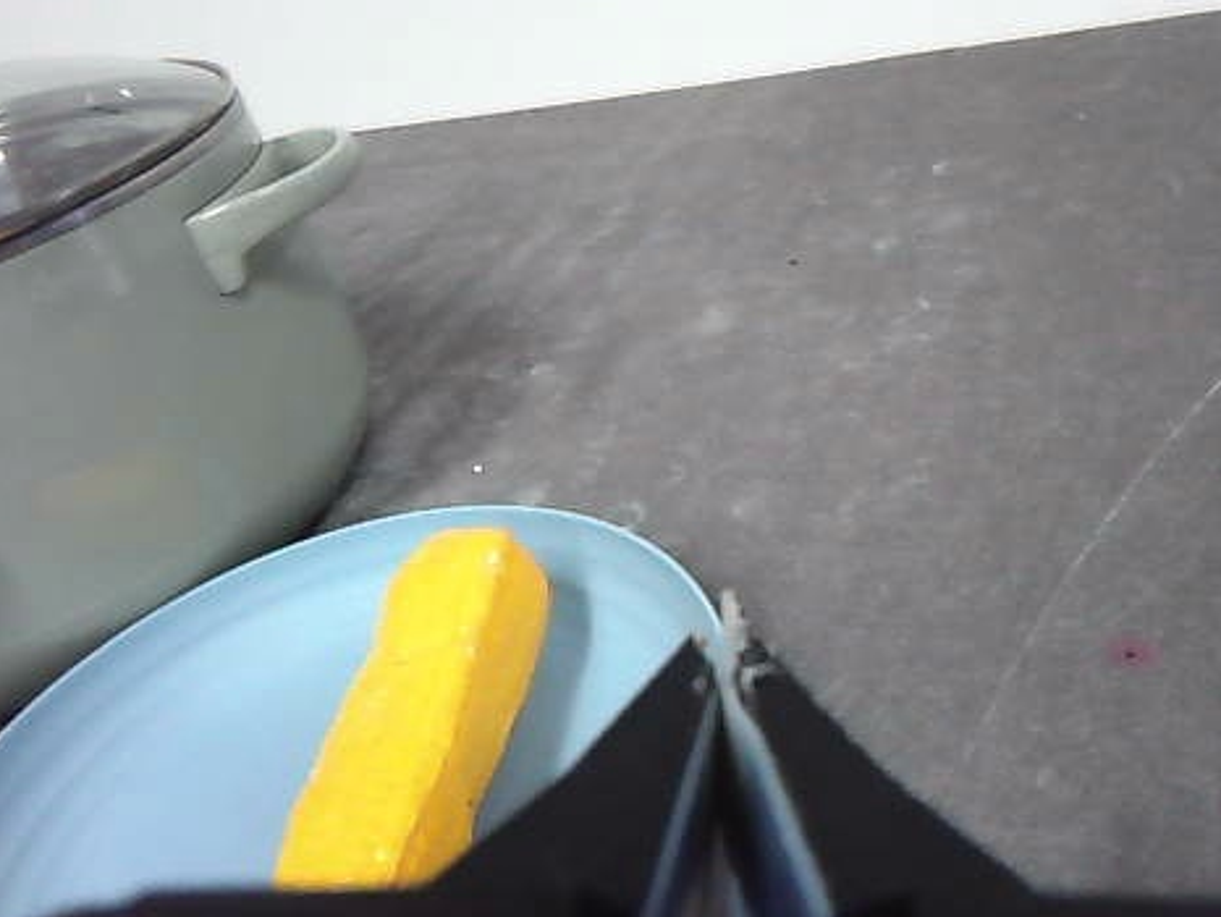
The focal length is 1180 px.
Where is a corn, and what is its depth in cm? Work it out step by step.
Pixel: (428, 713)
Edge pixels: (348, 689), (505, 756)
Span in the image = √((505 - 348)² + (756 - 689)²) = 171 px
Physical span ≈ 4.0 cm
Distance from the camera = focal length × physical span / span in the image = 1180 × 4.0 / 171 = 27.6 cm
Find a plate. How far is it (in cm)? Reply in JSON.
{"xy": [155, 782], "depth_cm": 31.2}
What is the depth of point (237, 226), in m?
0.339
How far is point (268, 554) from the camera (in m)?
0.378
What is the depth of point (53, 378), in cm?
31.0
